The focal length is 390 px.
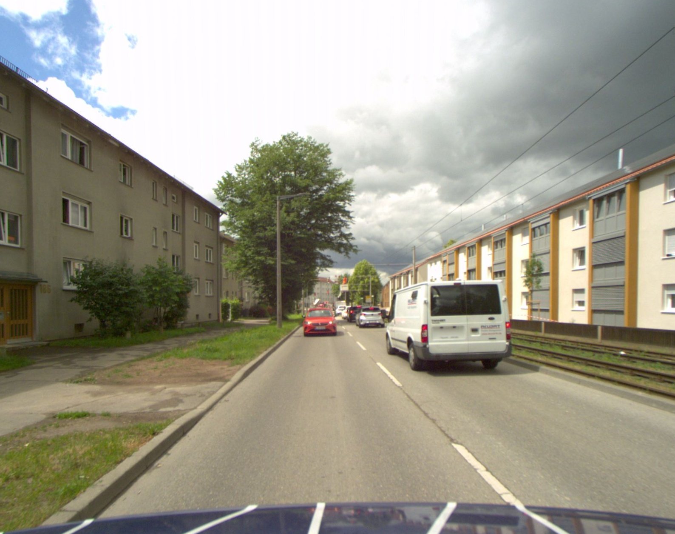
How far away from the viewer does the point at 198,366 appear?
32.4 ft

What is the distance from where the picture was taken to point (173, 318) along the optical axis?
21.3 meters

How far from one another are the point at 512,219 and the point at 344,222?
20.6 meters

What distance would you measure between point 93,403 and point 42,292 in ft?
32.4

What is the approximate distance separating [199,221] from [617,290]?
26.6 metres

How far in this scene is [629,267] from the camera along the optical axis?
834 inches

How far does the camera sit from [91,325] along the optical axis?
52.5 ft

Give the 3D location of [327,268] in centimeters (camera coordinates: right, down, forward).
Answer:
(-112, 25, 3828)

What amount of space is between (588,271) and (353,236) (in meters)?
17.1

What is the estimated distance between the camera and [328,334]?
72.3 ft

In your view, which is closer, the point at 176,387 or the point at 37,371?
the point at 176,387

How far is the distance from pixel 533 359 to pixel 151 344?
46.0 ft

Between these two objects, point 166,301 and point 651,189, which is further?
point 651,189

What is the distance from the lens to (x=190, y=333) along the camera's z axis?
19.2m

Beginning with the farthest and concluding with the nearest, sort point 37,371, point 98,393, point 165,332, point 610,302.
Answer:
point 610,302 > point 165,332 > point 37,371 > point 98,393

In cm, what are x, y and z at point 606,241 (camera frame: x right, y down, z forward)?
(1527, -133, 2313)

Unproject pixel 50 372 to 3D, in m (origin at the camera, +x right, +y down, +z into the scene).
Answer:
(-7.15, 2.61, 9.06)

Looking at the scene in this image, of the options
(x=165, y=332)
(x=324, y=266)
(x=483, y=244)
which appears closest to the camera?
(x=165, y=332)

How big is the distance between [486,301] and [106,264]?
54.1ft

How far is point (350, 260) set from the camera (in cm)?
3406

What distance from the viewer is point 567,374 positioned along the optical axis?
381 inches

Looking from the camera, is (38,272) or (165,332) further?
(165,332)

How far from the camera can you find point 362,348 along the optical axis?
48.5 ft
